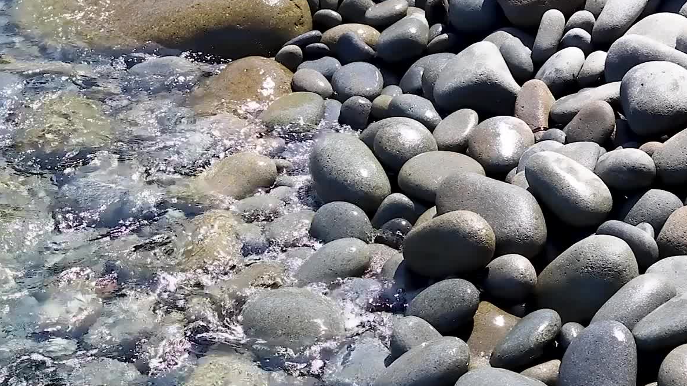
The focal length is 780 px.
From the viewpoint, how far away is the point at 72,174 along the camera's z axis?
569cm

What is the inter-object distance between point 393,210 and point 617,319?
1.77m

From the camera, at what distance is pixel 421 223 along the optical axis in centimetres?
474

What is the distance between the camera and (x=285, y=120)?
21.0ft

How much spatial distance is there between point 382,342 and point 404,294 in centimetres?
40

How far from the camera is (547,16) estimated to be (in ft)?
19.7

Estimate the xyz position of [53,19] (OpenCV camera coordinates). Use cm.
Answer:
(-290, -174, 786)

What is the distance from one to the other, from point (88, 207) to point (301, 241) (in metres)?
1.49

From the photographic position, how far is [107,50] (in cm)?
754

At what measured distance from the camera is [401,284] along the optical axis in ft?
14.7

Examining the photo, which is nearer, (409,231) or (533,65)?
(409,231)

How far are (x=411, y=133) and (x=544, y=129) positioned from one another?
0.92 m

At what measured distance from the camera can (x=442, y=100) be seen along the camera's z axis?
5.88 m

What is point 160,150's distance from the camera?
6.06 meters

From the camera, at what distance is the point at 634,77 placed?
485 centimetres

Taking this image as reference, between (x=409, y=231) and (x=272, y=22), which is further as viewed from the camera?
(x=272, y=22)

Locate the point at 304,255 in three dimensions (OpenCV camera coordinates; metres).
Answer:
(-0.24, 0.38, 4.84)

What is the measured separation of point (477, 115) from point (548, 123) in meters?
0.50

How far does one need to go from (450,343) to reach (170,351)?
1467 millimetres

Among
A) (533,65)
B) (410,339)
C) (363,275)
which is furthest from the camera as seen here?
(533,65)

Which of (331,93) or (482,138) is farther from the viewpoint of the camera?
(331,93)

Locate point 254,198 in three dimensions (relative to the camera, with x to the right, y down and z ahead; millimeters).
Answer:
(-611, 37, 5419)

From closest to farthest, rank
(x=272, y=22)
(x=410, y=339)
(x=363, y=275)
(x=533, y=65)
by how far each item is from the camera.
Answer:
(x=410, y=339) → (x=363, y=275) → (x=533, y=65) → (x=272, y=22)
